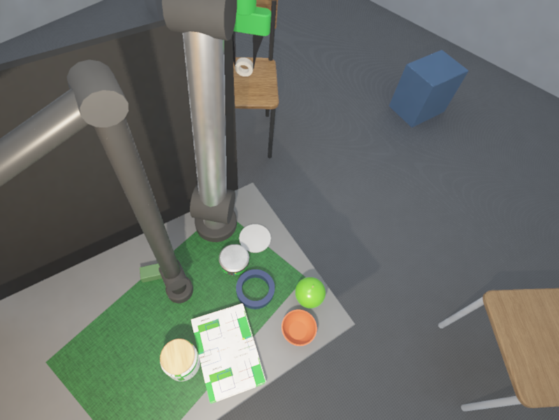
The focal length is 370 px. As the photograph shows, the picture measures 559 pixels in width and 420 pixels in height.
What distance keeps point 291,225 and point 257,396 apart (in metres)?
0.920

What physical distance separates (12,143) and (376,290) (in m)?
1.868

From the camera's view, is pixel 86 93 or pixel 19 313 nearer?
pixel 86 93

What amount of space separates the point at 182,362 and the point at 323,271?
1301 millimetres

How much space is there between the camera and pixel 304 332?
0.983 metres

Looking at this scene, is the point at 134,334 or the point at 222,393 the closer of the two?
the point at 222,393

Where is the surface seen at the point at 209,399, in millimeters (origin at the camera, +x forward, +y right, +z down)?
(862, -163, 440)

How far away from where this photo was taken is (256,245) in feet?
3.632

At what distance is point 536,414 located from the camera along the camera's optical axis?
1.746 m

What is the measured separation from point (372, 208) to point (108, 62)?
1801 millimetres

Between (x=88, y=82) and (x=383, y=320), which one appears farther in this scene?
(x=383, y=320)

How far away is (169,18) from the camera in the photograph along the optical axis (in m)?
0.621

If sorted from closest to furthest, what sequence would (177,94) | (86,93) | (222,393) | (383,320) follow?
(86,93) → (222,393) → (177,94) → (383,320)

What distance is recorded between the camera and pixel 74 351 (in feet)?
3.025

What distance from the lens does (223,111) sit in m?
0.796

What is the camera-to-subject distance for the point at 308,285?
97.7 centimetres

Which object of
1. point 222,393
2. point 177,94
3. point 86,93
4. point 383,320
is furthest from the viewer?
point 383,320

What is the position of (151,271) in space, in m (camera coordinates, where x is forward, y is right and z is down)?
(1.015, -0.351, 0.168)

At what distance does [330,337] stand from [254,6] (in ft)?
2.863

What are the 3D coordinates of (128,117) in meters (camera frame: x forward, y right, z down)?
(0.921, -0.376, -0.229)

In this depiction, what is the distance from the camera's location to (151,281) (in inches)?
40.53

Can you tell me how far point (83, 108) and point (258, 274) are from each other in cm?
70.7

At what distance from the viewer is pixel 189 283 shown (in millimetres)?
999
